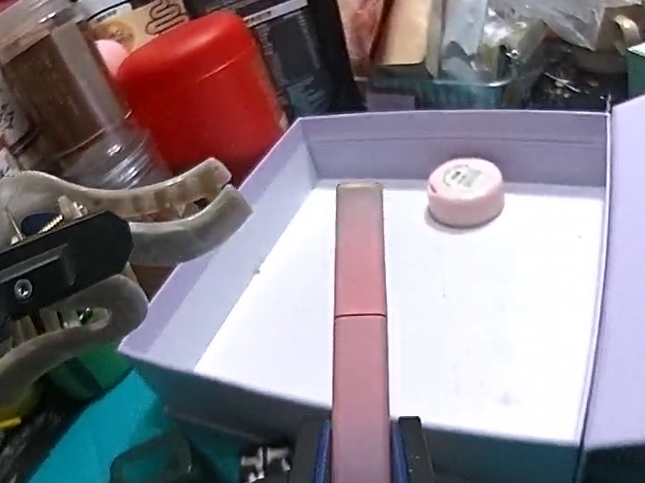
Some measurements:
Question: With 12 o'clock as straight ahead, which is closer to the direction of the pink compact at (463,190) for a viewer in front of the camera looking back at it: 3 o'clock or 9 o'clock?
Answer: 9 o'clock

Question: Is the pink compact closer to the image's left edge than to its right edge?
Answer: No

